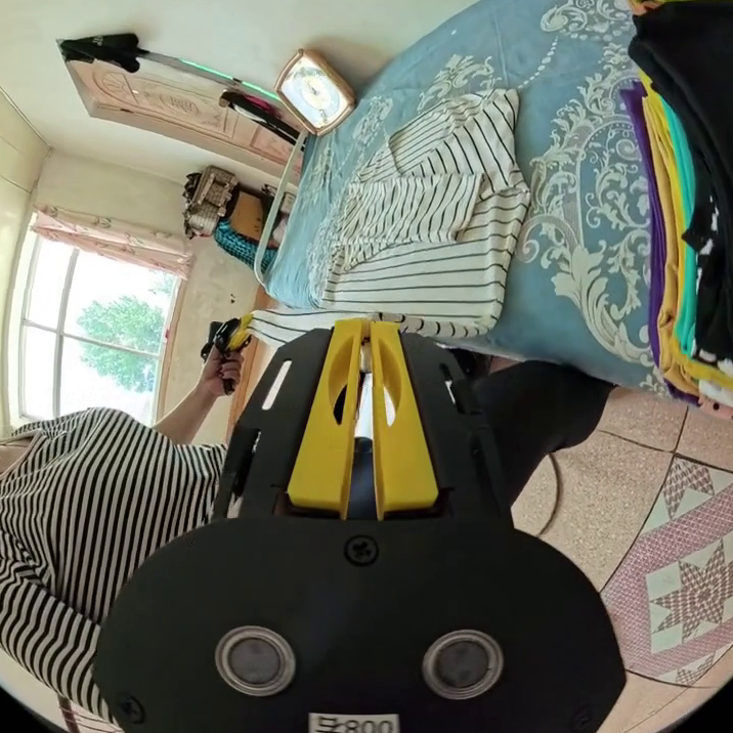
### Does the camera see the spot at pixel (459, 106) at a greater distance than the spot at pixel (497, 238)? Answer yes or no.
Yes

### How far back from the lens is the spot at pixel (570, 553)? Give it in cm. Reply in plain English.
The spot at pixel (570, 553) sits about 74.0 centimetres away.

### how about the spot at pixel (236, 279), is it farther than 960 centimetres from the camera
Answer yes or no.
No

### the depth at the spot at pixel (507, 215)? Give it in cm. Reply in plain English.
About 42.0 centimetres.

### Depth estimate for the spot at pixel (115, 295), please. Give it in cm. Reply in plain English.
Around 299.5 centimetres.

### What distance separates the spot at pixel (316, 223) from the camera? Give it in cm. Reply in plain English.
Somewhere near 117.7 centimetres.

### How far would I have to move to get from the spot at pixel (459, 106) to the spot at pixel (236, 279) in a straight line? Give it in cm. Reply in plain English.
The distance is about 405.6 centimetres.

